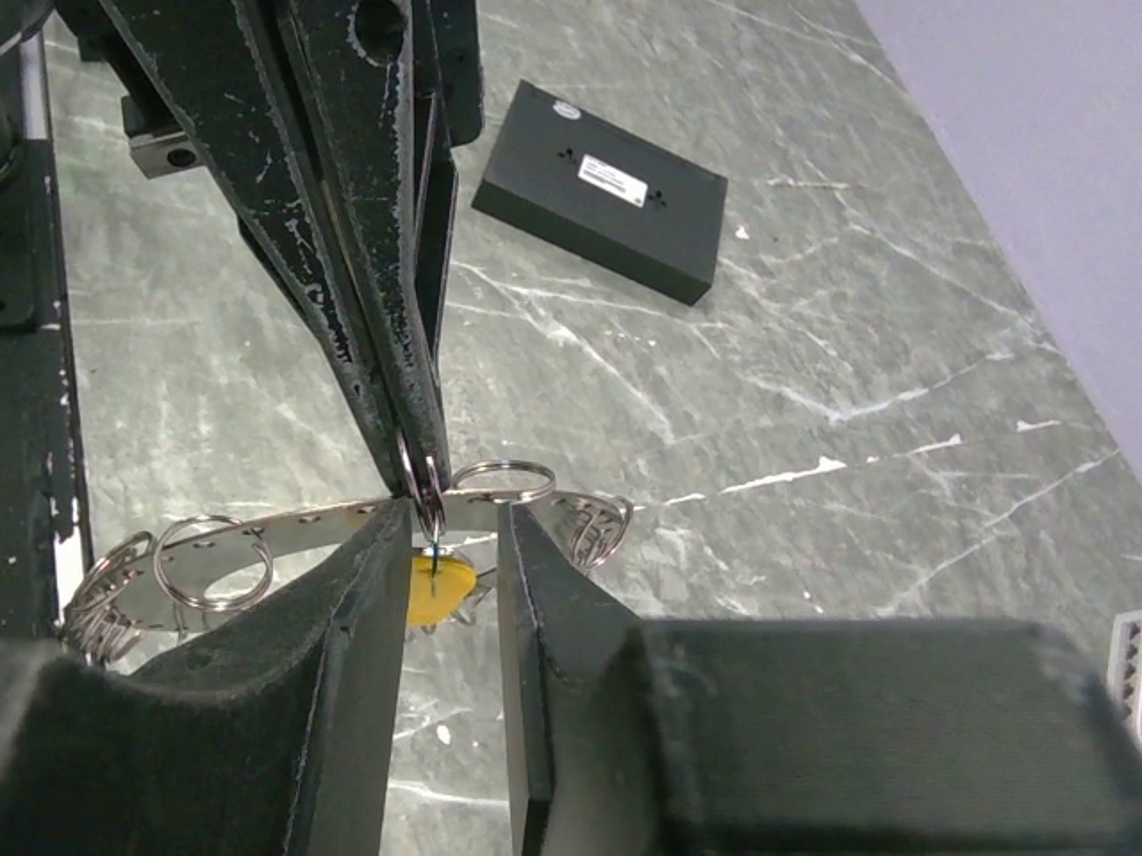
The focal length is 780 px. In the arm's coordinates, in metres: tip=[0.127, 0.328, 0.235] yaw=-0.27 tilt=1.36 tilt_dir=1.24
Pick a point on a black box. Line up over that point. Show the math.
Black box: pixel (584, 186)
Spot straight below the gripper: (323, 689)
Gap right in the image: about 0.128 m
Gap up in the image: about 0.305 m
Image right, in the arm's axes = (cos(yaw), sin(yaw)) = (cos(-0.27), sin(-0.27)) = (0.964, -0.267)
Image up, in the arm's axes = (-sin(yaw), cos(yaw)) = (0.267, 0.964)
Move = gap right * image right + gap up * image up = 0.128 * (0.964, -0.267) + 0.305 * (0.267, 0.964) = (0.205, 0.260) m
New position = tip + move = (0.127, 0.328) + (0.205, 0.260) = (0.332, 0.588) m
Distance to move = sqrt(0.205^2 + 0.260^2) = 0.331 m
Already lined up (within 0.02 m)? 0.331 >= 0.02, so no
